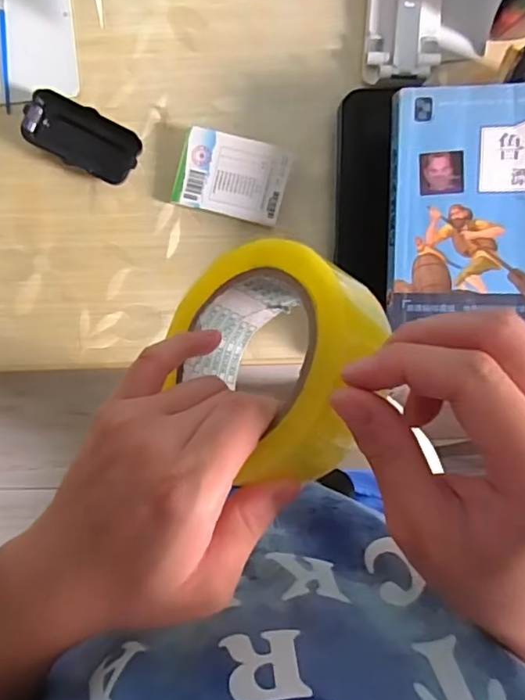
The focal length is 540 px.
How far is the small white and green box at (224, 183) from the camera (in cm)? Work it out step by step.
Opposite edges: (179, 163), (285, 190)
Real span ~ 10.4 cm
Span in the image = sqrt((285 - 179)**2 + (190 - 163)**2) = 109 px
Distance from the camera = focal length * real span / span in the image = 540 * 10.4 / 109 = 51.5 cm
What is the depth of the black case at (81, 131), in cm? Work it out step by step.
Opposite edges: (24, 106), (134, 168)
Real span ~ 12.1 cm
Span in the image = sqrt((134 - 24)**2 + (168 - 106)**2) = 126 px
Distance from the camera = focal length * real span / span in the image = 540 * 12.1 / 126 = 51.9 cm
